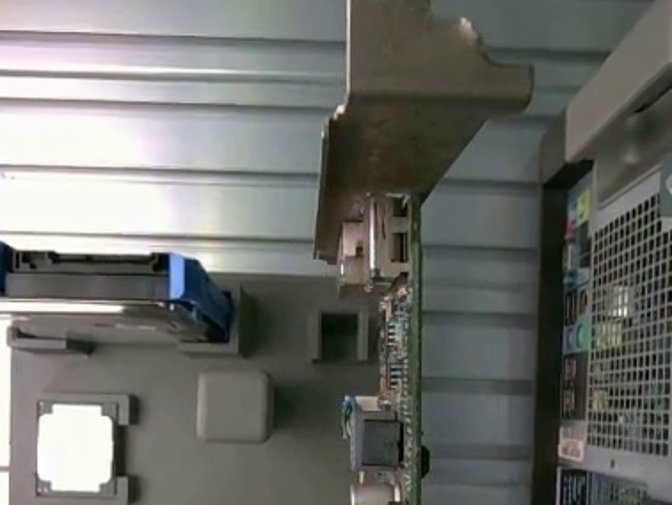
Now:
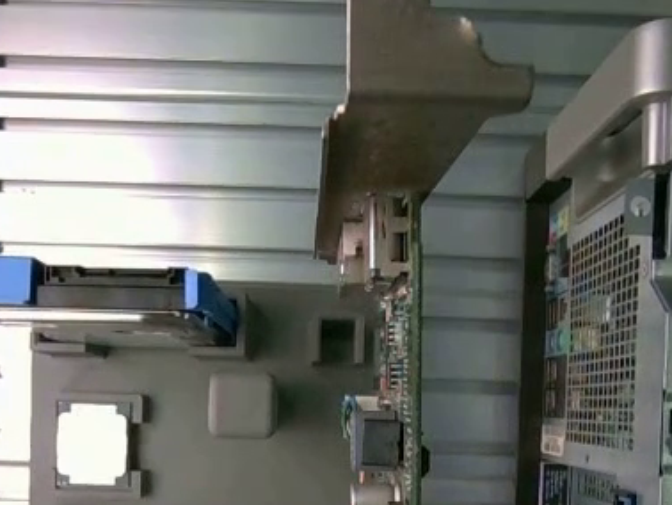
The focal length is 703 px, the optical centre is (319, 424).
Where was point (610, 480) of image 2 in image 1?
[640, 489]
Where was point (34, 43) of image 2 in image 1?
[15, 17]
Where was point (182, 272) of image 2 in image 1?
[166, 258]
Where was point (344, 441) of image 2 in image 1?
[343, 443]
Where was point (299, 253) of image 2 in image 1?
[298, 243]
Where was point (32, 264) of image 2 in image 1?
[0, 248]
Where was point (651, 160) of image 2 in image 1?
out of view
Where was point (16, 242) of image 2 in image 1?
out of view
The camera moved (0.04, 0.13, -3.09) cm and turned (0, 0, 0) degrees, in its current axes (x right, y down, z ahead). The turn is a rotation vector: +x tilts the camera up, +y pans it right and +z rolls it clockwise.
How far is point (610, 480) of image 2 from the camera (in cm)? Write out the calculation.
In image 1: (640, 489)
Lens distortion: small
With the camera's turn undone = (640, 489) rotated by (0, 0, 0) degrees = (640, 489)
Shift in x = 640 - 610 = 30 px
Pixels from centre = 640 - 319 = 321 px
Depth = (focal length * move right - pixels from centre * move ahead) / shift = (703 * 0.04 - 321 * (-3.09)) / 30 = (28.12 - (-991.89)) / 30 = 1020.01 / 30 = 34.0 cm
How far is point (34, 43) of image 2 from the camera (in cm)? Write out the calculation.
In image 1: (15, 17)
Lens distortion: small
With the camera's turn undone = (15, 17) rotated by (0, 0, 0) degrees = (15, 17)
Shift in y = 17 - 43 = -26 px
Pixels from centre = 17 - 424 = -407 px
Depth = (focal length * move down - pixels from centre * move ahead) / shift = (703 * 0.13 - (-407) * (-3.09)) / (-26) = (91.39 - 1257.63) / (-26) = -1166.24 / (-26) = 44.9 cm
